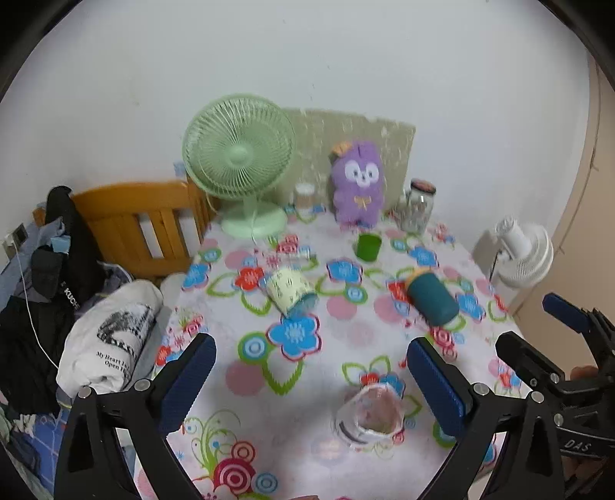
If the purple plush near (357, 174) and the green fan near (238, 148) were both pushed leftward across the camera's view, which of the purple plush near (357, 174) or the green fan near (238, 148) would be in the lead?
the green fan
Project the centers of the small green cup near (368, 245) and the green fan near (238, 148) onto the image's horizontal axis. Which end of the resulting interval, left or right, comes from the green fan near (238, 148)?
left
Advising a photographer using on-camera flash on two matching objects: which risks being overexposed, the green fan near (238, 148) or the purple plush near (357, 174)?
the green fan
